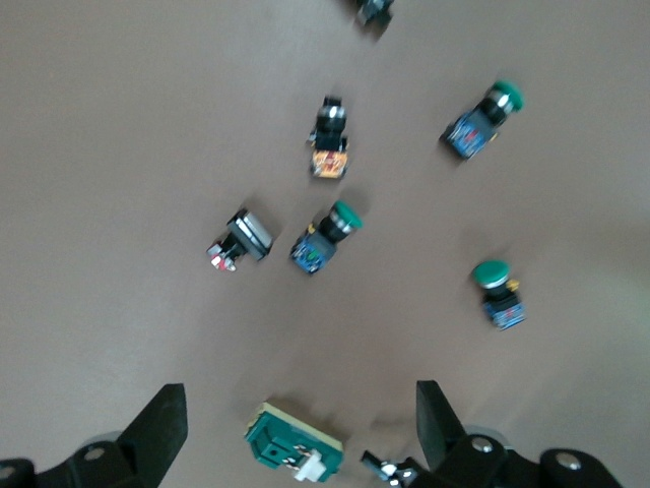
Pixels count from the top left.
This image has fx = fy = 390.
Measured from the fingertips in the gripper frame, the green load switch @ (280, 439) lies 4 centimeters to the left, 19 centimeters down and 26 centimeters forward.
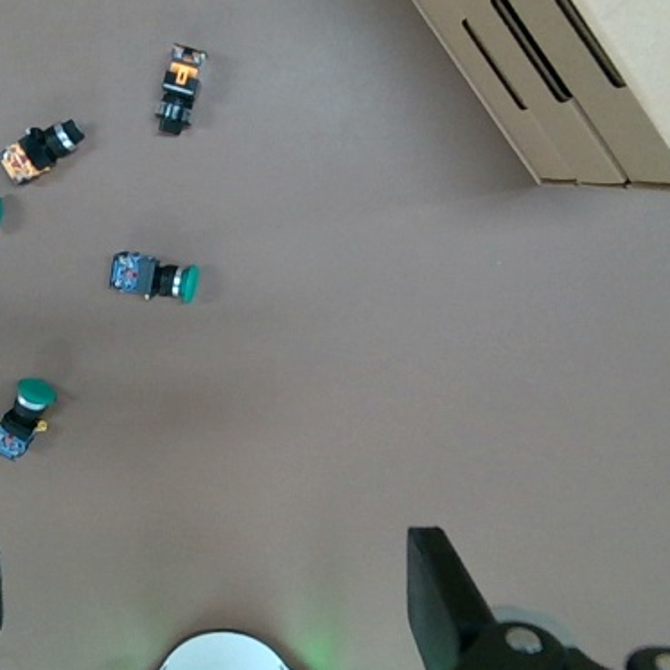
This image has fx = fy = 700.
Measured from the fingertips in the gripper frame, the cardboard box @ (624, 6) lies 22 centimeters to the right, 19 centimeters up and 24 centimeters forward.
